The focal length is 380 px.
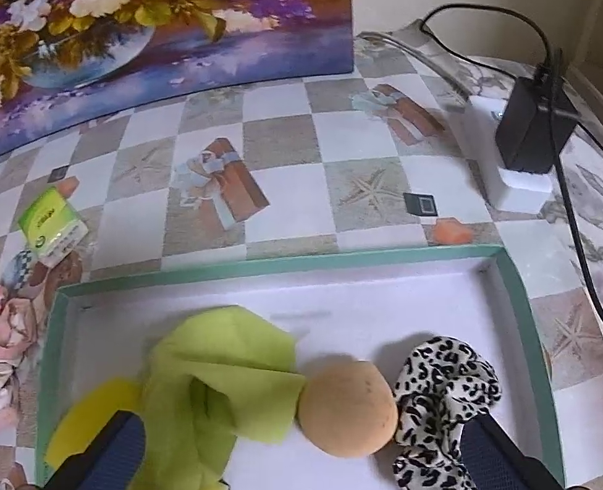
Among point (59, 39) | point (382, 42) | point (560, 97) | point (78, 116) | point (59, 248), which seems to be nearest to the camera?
point (560, 97)

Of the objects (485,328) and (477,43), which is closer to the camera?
(485,328)

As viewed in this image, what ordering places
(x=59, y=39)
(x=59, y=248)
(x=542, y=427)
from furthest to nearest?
1. (x=59, y=39)
2. (x=59, y=248)
3. (x=542, y=427)

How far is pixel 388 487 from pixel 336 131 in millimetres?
271

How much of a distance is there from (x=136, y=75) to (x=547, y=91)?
37.6 centimetres

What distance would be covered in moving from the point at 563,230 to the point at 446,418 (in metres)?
0.204

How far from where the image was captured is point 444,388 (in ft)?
0.549

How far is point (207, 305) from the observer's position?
0.759 ft

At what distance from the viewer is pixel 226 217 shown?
27.2 cm

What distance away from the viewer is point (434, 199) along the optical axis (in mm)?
274

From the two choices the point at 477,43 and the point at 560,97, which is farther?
the point at 477,43

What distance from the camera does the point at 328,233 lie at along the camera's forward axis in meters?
0.259

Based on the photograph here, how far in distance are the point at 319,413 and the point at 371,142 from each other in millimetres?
221

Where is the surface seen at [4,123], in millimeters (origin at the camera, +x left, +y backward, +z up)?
(364, -349, 170)

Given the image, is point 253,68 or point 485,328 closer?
point 485,328

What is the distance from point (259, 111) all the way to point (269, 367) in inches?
9.50

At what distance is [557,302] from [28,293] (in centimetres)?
40.9

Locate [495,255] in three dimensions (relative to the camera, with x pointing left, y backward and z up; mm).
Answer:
(-122, -217, -3)

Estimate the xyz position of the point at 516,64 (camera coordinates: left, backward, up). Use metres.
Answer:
(-0.279, -0.405, 0.251)

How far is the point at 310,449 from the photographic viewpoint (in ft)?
0.595

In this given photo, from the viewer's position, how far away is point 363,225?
26.2 centimetres

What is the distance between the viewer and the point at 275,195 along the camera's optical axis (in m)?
0.280

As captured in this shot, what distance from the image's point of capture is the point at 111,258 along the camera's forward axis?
0.262 m
